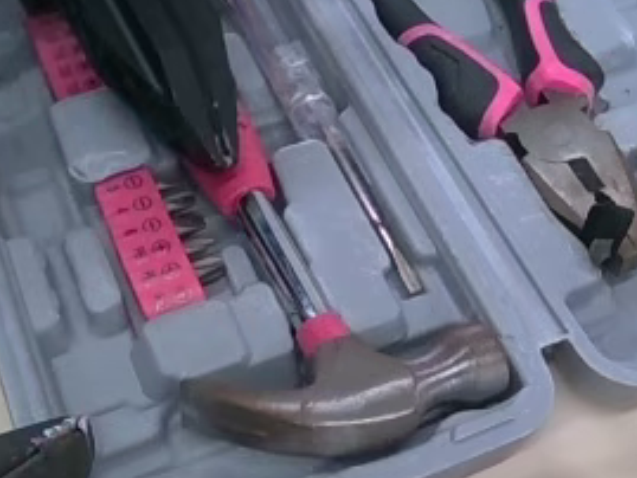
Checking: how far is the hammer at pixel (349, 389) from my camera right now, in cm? Close to 21 cm.
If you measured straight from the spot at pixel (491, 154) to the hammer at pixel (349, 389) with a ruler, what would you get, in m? They're about 0.09 m apart.
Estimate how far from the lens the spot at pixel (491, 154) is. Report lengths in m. The depth is 0.26 m.
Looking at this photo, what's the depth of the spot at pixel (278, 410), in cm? About 20 cm.
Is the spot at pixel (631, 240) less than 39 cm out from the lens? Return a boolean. True
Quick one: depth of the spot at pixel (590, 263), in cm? 24 cm from the camera.
